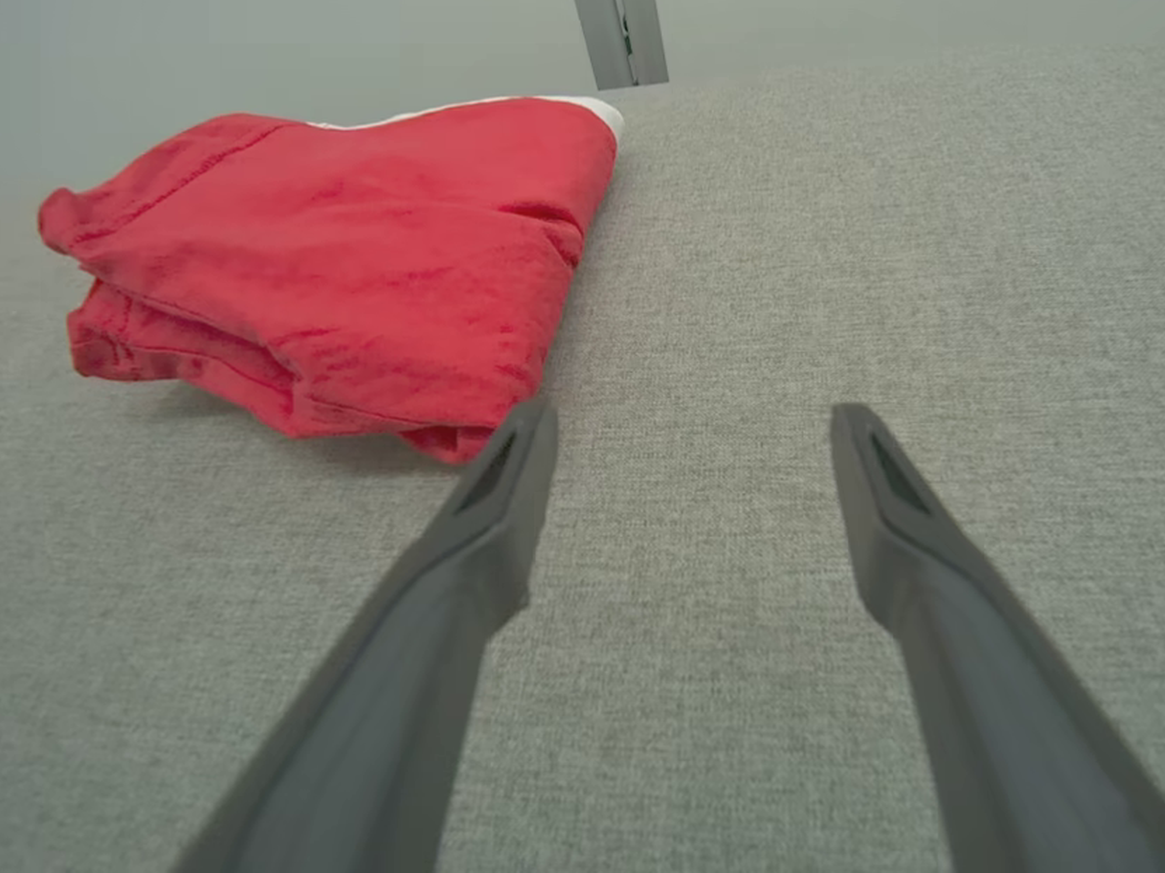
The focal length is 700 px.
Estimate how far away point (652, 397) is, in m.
0.199
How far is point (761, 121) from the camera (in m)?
0.318
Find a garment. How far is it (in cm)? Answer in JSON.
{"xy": [328, 265], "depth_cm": 19.7}
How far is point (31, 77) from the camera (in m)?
0.748
